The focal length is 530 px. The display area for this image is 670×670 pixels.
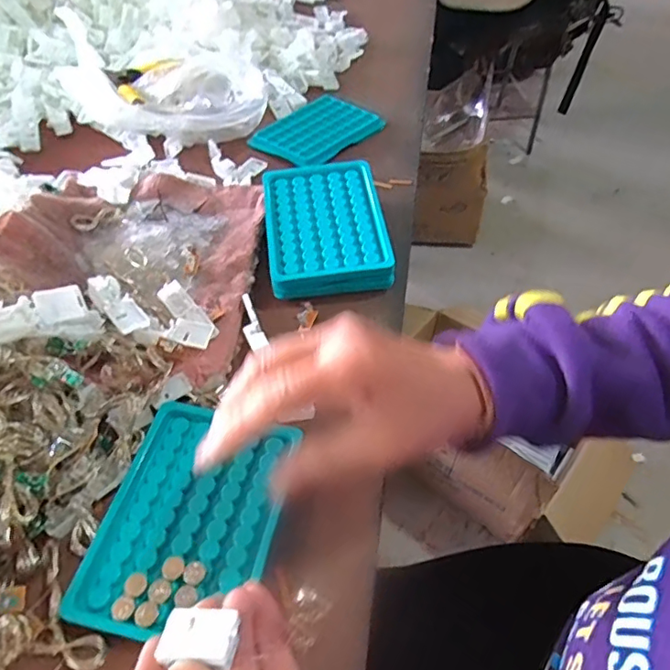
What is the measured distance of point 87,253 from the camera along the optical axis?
442 mm

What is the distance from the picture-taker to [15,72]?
64.1 centimetres

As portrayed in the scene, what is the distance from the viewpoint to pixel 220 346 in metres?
0.385

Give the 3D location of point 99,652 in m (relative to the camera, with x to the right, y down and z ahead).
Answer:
(-0.119, 0.160, 0.269)

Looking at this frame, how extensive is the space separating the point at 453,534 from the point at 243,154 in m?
0.810

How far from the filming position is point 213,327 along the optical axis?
1.253 ft

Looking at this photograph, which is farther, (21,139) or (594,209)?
(594,209)

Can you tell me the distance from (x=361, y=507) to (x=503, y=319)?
0.447 ft

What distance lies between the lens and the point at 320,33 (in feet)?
2.493

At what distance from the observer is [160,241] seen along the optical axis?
0.454m

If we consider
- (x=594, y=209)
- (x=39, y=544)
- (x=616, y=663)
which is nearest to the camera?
(x=616, y=663)

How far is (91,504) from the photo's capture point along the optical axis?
12.42 inches

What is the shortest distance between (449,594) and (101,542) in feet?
1.204

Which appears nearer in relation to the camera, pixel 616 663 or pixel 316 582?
pixel 616 663

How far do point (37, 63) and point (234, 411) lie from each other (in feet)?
2.087

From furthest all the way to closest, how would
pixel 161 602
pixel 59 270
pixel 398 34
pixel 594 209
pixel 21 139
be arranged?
pixel 594 209, pixel 398 34, pixel 21 139, pixel 59 270, pixel 161 602

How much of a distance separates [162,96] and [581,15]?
140.6 centimetres

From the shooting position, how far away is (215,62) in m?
0.648

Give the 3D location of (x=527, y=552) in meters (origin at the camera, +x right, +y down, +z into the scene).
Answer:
(0.185, 0.209, 0.513)

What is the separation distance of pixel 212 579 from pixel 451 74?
1.815 metres

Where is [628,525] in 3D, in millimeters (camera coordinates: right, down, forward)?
(578, 376, 1052)

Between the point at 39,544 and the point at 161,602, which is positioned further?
the point at 39,544

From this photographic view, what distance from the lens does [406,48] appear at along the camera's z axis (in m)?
0.716
